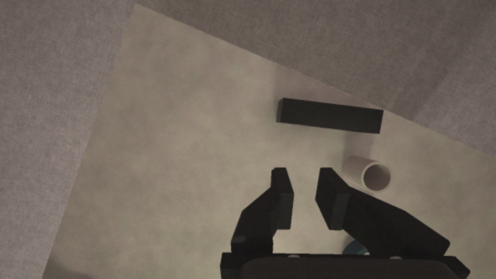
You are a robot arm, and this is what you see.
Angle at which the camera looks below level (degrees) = 85
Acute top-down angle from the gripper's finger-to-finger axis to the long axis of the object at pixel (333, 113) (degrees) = 7
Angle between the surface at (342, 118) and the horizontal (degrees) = 0
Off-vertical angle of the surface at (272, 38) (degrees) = 90
